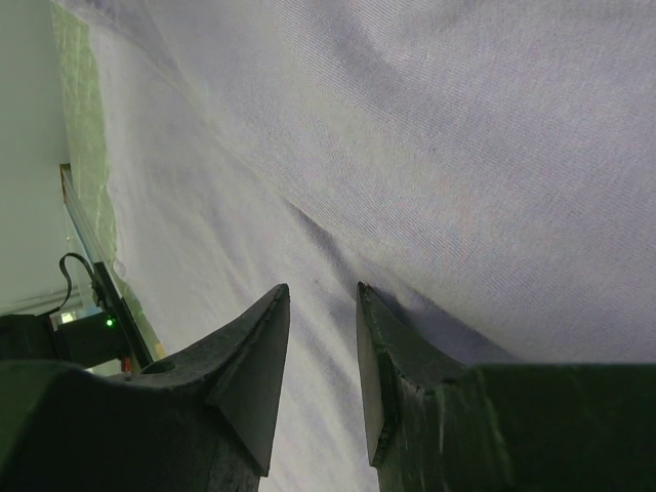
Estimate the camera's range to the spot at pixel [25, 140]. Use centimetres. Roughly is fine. 56 centimetres from the camera.
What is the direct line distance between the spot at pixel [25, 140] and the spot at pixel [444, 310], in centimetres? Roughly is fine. Close to 67 centimetres.
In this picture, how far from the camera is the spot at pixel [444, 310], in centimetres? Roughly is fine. Its depth is about 12 centimetres.
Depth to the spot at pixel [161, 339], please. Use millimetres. Roughly 399 millimetres from the viewpoint.
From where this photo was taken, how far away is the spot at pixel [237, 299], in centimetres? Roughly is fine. I'd estimate 24 centimetres.
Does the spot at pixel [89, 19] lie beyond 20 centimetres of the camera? yep
